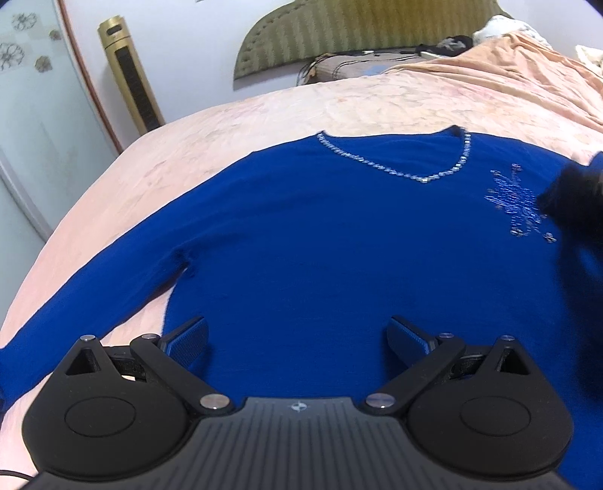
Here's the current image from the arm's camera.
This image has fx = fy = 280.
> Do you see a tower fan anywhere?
yep
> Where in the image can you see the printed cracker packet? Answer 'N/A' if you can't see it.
N/A
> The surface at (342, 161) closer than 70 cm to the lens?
yep
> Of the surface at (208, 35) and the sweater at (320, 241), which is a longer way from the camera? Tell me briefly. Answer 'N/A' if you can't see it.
The surface at (208, 35), by depth.
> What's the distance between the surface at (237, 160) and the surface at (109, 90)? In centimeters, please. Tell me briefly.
Around 137.5 cm.
